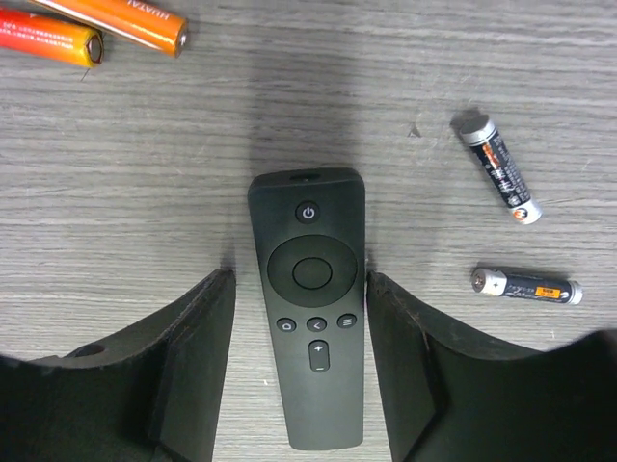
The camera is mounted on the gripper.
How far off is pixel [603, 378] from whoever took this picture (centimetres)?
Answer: 3.8
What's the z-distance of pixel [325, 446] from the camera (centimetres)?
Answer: 18.4
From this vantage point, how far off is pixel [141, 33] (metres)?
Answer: 0.097
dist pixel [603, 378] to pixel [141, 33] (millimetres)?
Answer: 116
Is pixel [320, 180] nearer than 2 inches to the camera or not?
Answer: No.
